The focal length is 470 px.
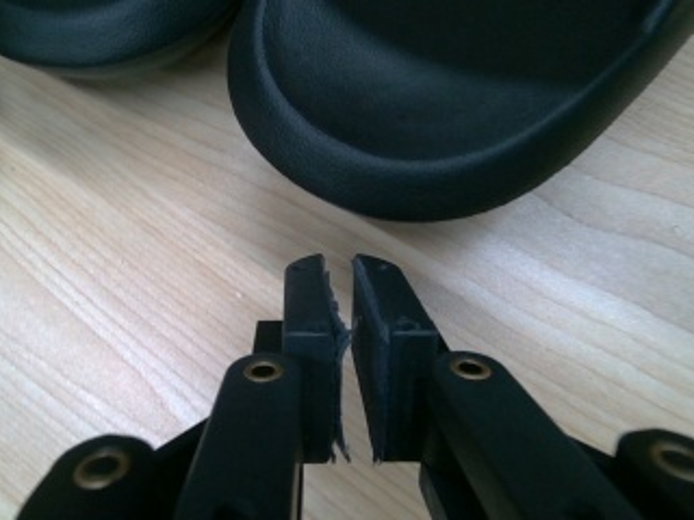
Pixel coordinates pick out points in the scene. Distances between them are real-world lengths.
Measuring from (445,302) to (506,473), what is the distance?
0.255 feet

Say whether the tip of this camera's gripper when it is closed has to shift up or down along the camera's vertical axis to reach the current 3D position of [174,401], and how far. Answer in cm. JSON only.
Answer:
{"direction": "down", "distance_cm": 3.1}

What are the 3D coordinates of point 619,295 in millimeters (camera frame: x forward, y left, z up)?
(130, -70, -9)

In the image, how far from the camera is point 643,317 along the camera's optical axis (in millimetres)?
129

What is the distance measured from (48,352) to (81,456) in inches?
3.33

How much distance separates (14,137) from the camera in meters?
0.13

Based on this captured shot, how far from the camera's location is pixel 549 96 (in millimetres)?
107

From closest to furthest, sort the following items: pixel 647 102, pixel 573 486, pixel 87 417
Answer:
1. pixel 573 486
2. pixel 87 417
3. pixel 647 102

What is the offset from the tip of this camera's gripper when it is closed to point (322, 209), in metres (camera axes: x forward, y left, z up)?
(0.019, 0.005, 0.021)

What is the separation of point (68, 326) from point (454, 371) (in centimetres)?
10.6

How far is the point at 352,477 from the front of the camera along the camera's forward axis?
0.12 metres

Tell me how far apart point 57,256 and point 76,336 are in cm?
2.4

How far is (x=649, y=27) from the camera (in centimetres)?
11.0

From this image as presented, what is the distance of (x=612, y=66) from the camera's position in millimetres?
108

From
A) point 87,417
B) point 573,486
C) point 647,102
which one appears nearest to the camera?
point 573,486

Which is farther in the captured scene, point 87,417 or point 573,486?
point 87,417

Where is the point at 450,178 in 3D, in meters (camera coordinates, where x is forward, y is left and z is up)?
(0.104, -0.022, 0.018)

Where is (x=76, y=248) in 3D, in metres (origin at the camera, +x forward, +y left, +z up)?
(0.127, 0.077, 0.003)

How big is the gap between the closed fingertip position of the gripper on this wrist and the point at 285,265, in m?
0.02

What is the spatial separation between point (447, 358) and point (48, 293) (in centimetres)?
11.1

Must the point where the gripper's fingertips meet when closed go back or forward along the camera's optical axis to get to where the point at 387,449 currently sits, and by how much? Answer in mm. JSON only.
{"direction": "back", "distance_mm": 36}

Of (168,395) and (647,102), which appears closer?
(168,395)

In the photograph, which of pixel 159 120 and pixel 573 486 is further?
pixel 159 120

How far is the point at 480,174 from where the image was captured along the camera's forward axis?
105mm

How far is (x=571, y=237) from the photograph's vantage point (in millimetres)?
133

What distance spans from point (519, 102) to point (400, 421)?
0.07 meters

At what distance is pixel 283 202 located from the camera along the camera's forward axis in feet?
0.43
